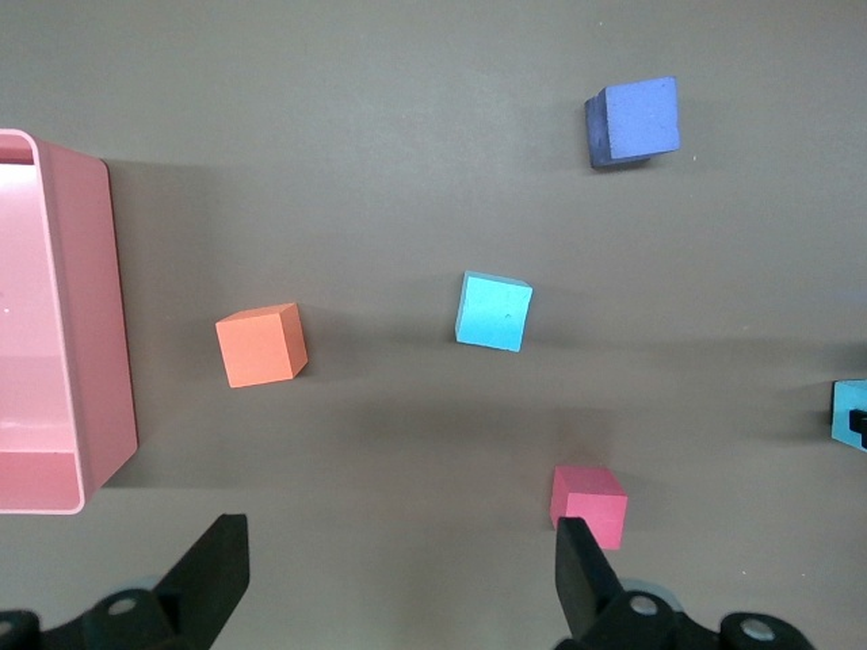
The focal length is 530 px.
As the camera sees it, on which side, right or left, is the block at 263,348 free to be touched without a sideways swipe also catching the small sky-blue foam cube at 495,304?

left

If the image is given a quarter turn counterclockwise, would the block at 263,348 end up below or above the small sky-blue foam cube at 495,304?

below

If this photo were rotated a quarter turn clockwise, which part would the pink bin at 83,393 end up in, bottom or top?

top

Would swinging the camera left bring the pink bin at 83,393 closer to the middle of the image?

yes

